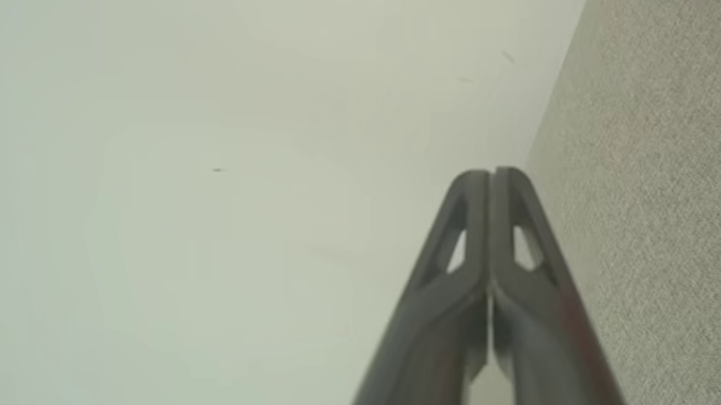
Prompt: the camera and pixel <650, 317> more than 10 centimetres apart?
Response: yes

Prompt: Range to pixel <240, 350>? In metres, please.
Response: 0.689 metres

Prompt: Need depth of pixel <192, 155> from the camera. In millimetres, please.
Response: 629 millimetres

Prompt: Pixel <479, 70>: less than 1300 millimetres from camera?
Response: yes

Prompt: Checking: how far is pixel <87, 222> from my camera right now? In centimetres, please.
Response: 65.6 centimetres

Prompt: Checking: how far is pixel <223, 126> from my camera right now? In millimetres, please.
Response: 619 millimetres

